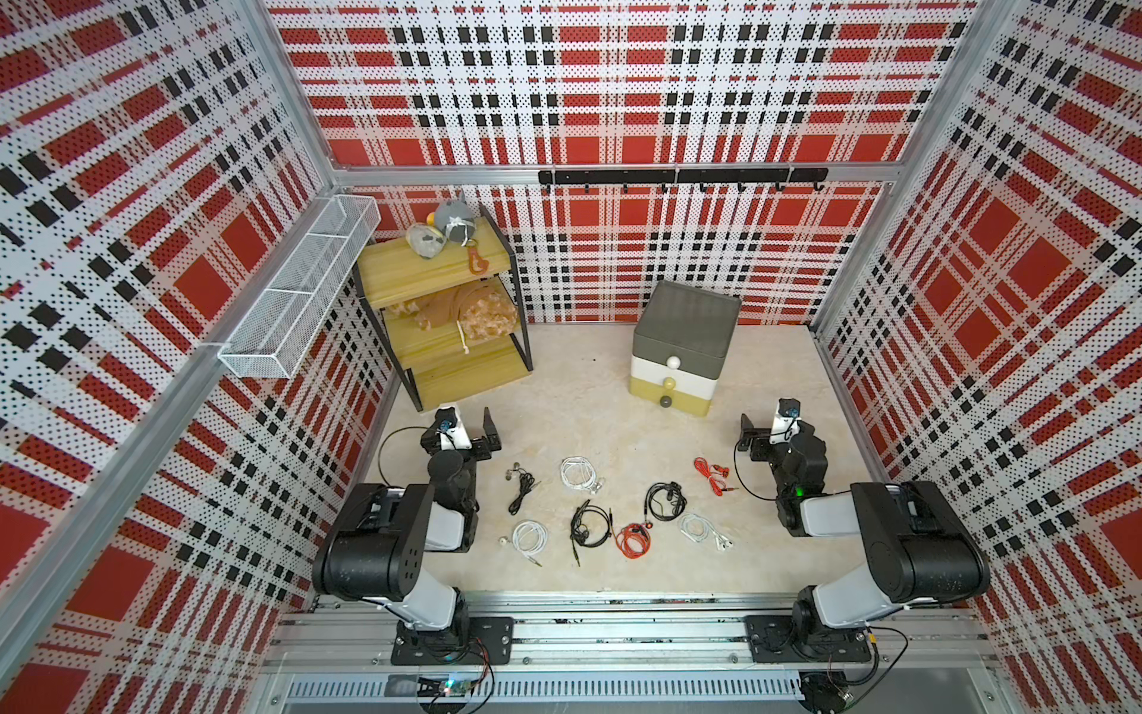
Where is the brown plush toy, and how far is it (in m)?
(480, 312), 0.898 m
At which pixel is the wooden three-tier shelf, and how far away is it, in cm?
(457, 328), 95.5 cm
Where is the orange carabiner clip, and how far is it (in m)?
(477, 267), 0.868 m
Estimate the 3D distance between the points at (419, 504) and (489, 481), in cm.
44.6
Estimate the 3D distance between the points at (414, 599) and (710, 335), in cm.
70.1
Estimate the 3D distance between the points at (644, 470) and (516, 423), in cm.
31.9
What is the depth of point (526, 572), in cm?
83.7
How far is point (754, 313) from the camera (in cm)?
126.4
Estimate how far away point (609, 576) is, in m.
0.825
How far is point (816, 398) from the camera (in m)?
1.089
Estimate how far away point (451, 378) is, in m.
1.118
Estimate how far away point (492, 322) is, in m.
0.881
